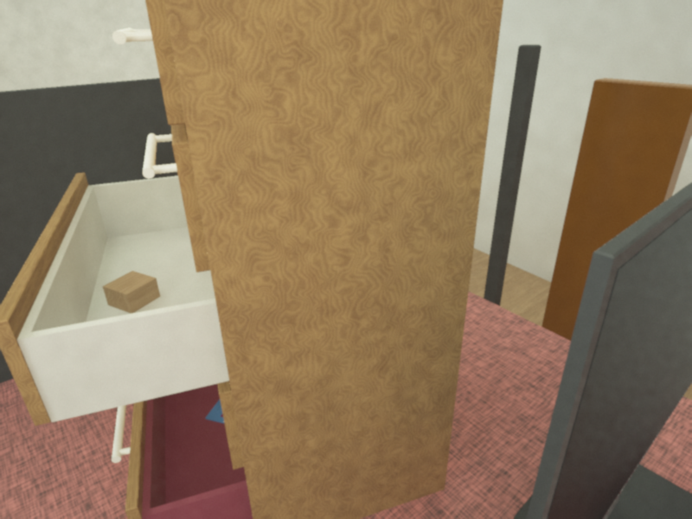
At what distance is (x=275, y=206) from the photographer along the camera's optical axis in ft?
1.23

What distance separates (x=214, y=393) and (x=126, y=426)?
13.8 cm

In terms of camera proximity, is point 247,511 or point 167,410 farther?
point 167,410

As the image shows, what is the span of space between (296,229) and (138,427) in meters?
0.37

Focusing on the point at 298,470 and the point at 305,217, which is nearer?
the point at 305,217

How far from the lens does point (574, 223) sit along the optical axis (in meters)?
1.49

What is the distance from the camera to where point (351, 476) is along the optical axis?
0.55 metres

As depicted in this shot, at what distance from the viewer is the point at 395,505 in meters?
0.61

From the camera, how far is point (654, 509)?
1.922ft

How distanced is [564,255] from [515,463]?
1.05 m

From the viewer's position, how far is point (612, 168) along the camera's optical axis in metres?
1.35

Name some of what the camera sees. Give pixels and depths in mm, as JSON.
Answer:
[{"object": "block", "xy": [131, 291], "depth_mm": 549}]

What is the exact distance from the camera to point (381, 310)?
45.8cm

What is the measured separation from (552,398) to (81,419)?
76.6 cm

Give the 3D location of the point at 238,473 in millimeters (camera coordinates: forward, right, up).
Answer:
(640, -147, -293)

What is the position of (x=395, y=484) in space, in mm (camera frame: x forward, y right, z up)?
(587, 62, -283)

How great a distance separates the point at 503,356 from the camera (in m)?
0.87

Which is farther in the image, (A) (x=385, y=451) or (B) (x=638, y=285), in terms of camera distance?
(A) (x=385, y=451)
